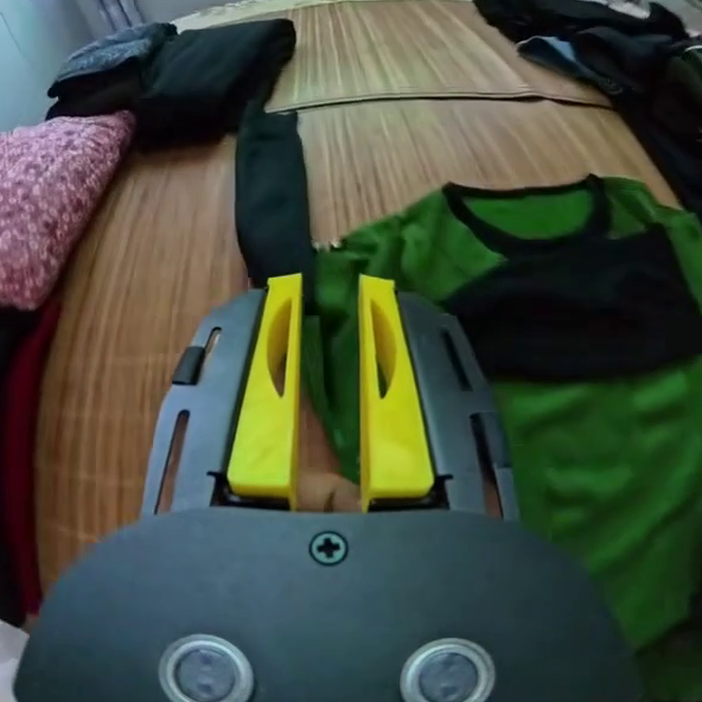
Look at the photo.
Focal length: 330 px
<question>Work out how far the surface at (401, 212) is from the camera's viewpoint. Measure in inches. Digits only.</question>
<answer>16.2</answer>
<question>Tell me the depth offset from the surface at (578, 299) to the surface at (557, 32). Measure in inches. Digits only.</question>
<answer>5.5</answer>
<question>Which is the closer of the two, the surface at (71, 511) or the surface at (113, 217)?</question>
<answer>surface at (71, 511)</answer>
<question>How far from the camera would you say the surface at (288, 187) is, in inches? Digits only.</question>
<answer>17.0</answer>
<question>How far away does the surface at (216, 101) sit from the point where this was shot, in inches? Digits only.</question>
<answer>17.4</answer>
